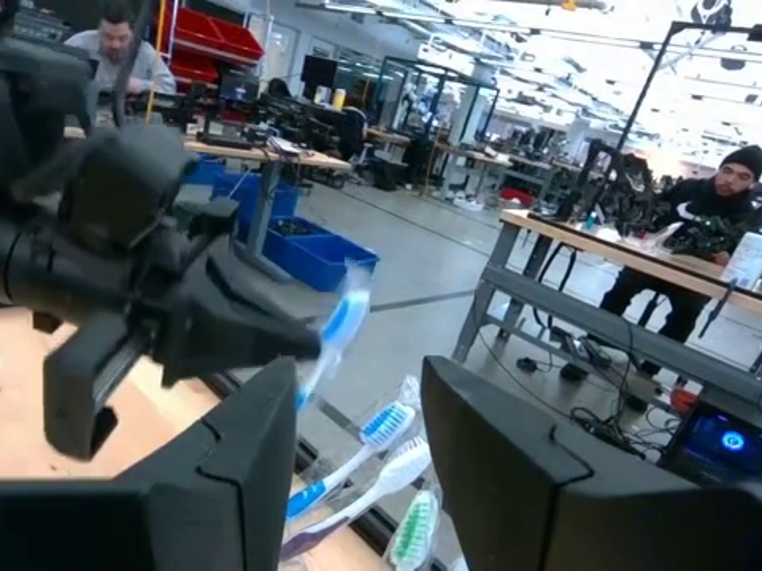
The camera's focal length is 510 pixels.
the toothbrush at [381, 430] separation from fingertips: 16.9 cm
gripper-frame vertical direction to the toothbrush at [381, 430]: down
